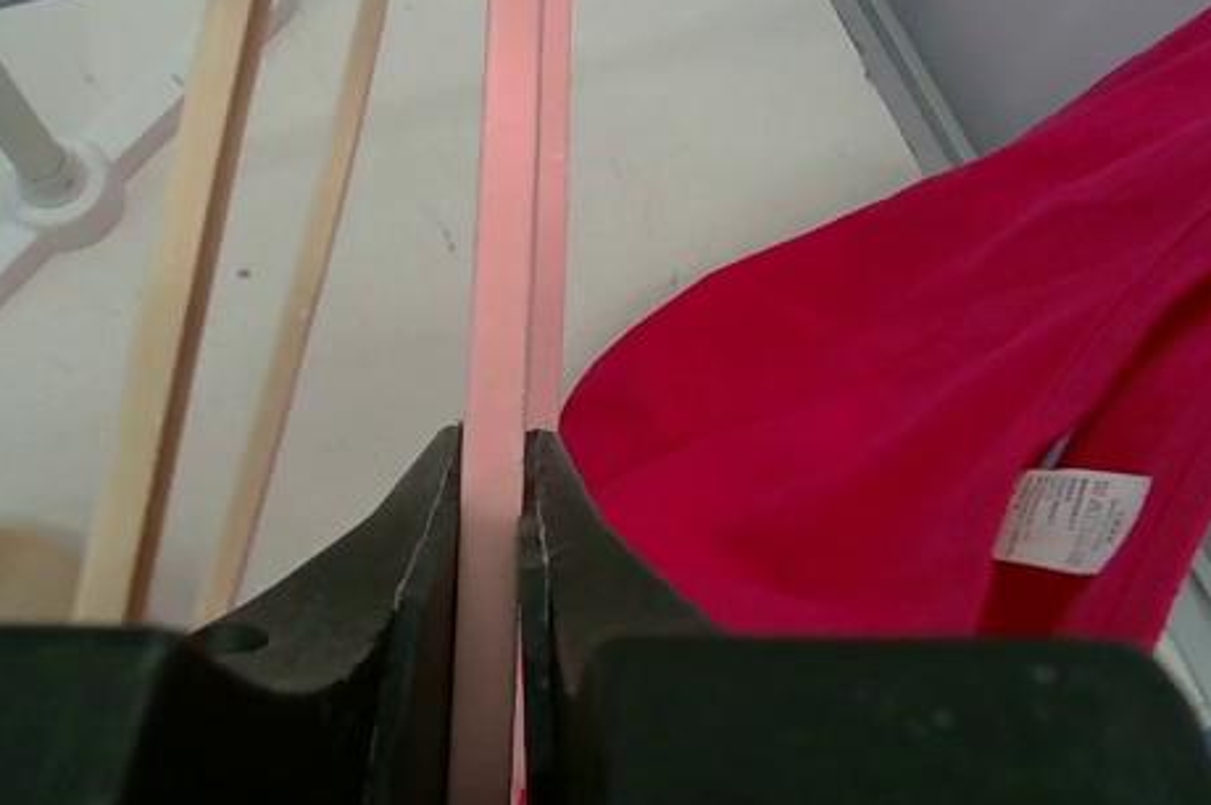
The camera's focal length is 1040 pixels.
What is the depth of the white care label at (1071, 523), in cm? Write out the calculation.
Physical size ≈ 2.4 cm
Endpoints: (1063, 569), (1081, 468)
Size in the image = sqrt((1081 - 1063)^2 + (569 - 468)^2) = 103 px
Depth = focal length * physical size / size in the image = 1040 * 2.4 / 103 = 24.2 cm
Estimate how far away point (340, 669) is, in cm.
6.5
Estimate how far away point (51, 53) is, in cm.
60.9
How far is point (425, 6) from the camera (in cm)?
63.4
